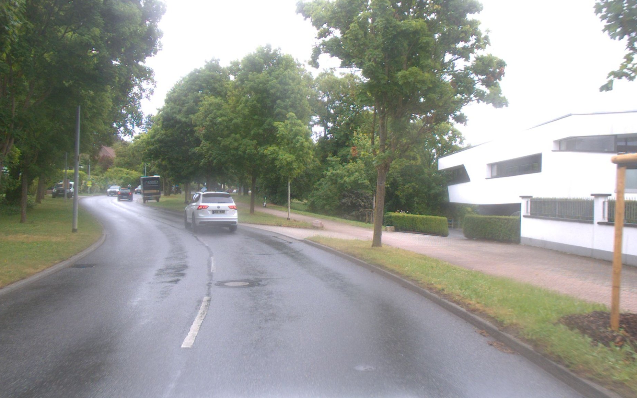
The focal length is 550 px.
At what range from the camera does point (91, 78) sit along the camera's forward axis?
58.6 ft

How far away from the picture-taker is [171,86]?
153ft

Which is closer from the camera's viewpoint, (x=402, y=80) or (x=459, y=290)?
(x=459, y=290)

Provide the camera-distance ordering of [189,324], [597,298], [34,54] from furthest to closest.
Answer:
[34,54] > [597,298] > [189,324]

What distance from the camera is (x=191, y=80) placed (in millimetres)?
44515

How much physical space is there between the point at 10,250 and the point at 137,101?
24.9 meters

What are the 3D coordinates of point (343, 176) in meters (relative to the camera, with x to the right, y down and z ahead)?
(2.46, -2.14, 54.93)

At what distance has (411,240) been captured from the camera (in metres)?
23.4

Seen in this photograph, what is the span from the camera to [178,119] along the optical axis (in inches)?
1677

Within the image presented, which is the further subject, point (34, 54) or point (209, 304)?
point (34, 54)

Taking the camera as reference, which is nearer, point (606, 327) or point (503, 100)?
point (606, 327)

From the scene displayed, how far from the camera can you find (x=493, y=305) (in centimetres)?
697

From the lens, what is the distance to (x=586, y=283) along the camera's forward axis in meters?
10.5

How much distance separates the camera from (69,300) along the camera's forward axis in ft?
27.7

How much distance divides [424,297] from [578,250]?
1051cm

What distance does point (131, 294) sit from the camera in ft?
28.9

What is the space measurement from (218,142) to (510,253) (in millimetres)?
23372

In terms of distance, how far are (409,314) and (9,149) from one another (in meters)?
15.2

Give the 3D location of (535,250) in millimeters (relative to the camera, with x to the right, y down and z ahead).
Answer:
(7395, 1673, 18857)

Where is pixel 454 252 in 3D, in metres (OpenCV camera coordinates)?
(4.40, 1.63, 17.94)

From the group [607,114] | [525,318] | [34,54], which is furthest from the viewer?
[607,114]

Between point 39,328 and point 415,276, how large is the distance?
5981mm

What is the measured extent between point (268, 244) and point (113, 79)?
277 inches
